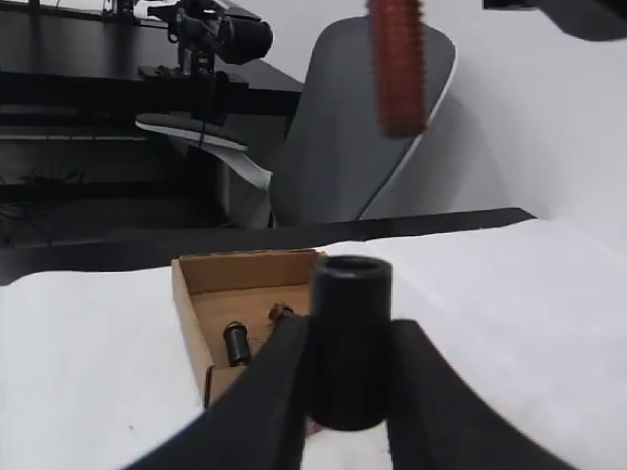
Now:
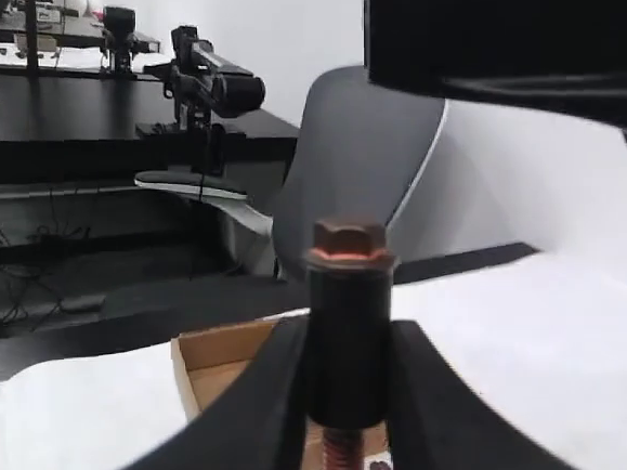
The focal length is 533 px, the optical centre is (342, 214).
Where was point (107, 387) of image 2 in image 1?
[106, 300]
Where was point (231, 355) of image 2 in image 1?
[231, 283]
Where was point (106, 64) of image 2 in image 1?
[108, 7]
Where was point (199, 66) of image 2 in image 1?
[205, 10]
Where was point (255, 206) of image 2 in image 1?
[254, 159]
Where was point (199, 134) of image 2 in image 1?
[202, 81]
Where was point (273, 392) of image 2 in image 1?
on the gripper
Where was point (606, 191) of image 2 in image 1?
[608, 157]
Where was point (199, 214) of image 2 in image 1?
[195, 168]
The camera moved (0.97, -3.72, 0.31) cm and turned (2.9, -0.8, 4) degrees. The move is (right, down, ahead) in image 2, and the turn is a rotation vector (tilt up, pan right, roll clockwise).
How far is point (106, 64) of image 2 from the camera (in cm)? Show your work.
In image 1: (108, 7)
Lens distortion: small
With the camera's turn undone = (108, 7) rotated by (-2.9, 0.8, -4) degrees = (108, 55)
Disparity in y = 55 - 64 = -9 px, too small to triangulate
Estimated depth ≈ 194.8 cm
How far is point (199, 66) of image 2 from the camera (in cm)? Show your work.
In image 1: (205, 10)
Lens distortion: small
With the camera's turn undone = (205, 10) rotated by (-2.9, 0.8, -4) degrees = (203, 51)
Disparity in y = 51 - 66 = -15 px
Pixels from centre = 51 - 214 = -163 px
Depth = (focal length · move down - pixels from centre · move ahead) / disparity = (533 · (-3.72) - (-163) · 0.31) / (-15) = (-1982.76 - (-50.53)) / (-15) = -1932.23 / (-15) = 128.8 cm
